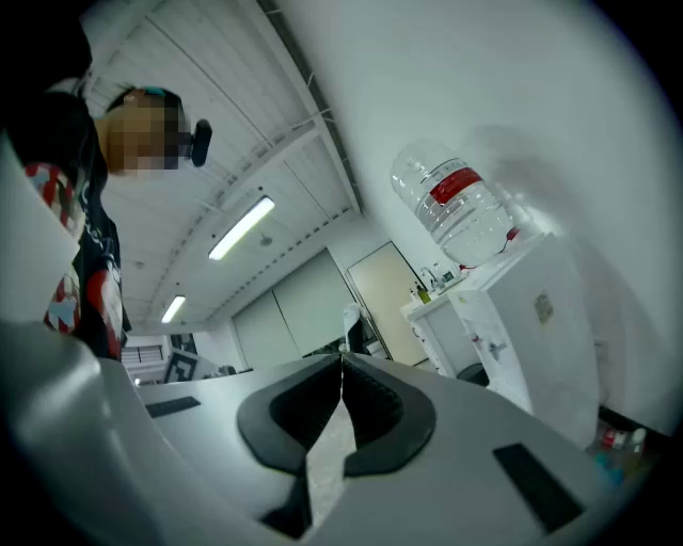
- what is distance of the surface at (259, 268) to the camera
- 3328 millimeters
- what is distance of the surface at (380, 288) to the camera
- 2385 millimeters
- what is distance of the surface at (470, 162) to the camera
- 416 millimeters
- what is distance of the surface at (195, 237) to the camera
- 1677 millimeters
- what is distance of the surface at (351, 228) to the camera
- 3039 millimeters
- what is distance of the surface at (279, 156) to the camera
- 1457 millimeters
